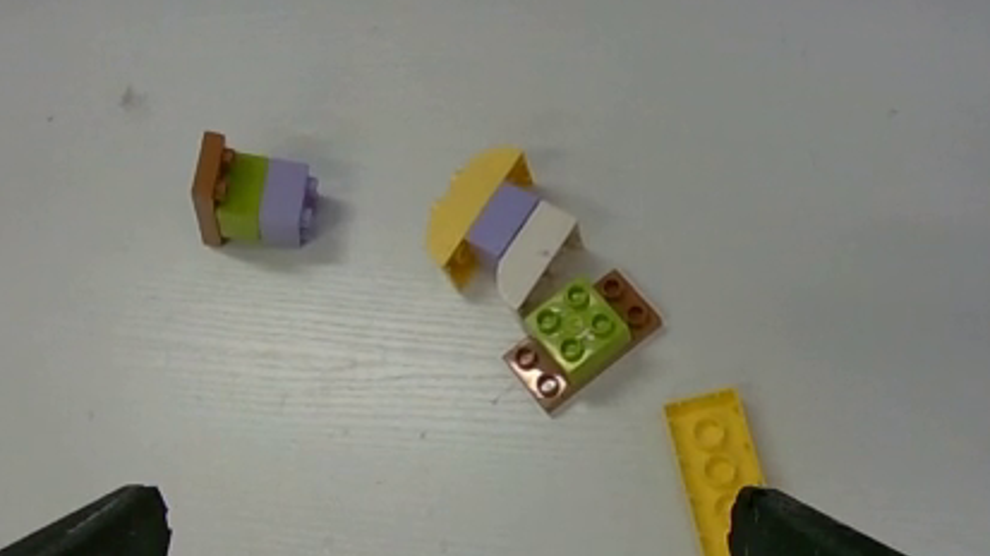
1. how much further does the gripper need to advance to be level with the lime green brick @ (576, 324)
About 0.188 metres, forward only.
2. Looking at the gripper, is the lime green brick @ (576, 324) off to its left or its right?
Should be right.
